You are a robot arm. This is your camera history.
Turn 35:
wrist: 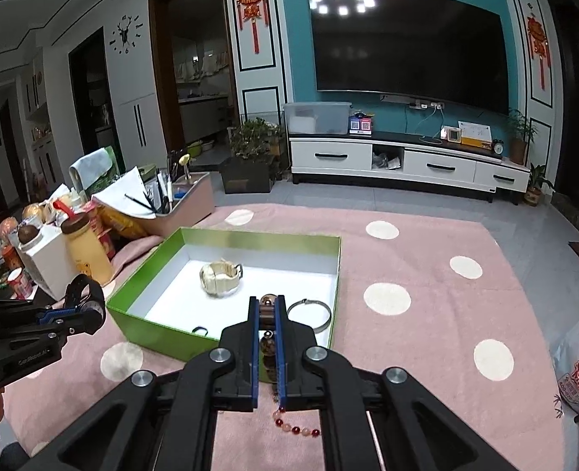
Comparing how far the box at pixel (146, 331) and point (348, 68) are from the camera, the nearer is the box at pixel (146, 331).
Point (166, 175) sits 54.7 cm from the camera.
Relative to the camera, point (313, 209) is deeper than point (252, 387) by 54.3 cm.
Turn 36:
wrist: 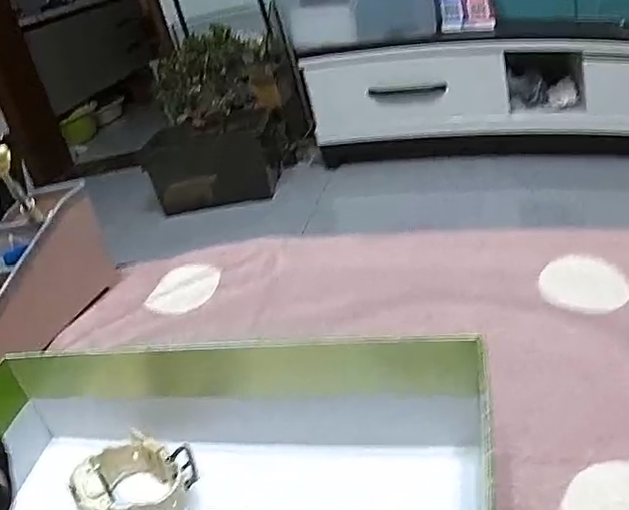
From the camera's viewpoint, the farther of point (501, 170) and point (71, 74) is point (71, 74).
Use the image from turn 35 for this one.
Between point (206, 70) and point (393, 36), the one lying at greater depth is point (206, 70).
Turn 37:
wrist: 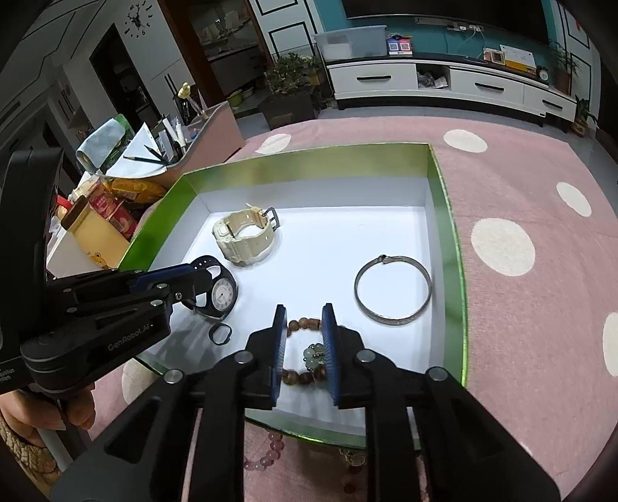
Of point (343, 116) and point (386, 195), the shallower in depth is point (386, 195).
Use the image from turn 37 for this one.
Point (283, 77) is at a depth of 144.9 cm.
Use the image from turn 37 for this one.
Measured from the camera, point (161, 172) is 32.6 cm away.
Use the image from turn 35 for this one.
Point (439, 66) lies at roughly 142.2 cm from the camera.
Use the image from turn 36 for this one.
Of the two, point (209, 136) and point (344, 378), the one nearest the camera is point (344, 378).
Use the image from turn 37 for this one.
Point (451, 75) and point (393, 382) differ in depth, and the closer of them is point (393, 382).
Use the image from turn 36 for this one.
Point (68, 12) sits 300.8 cm from the camera.
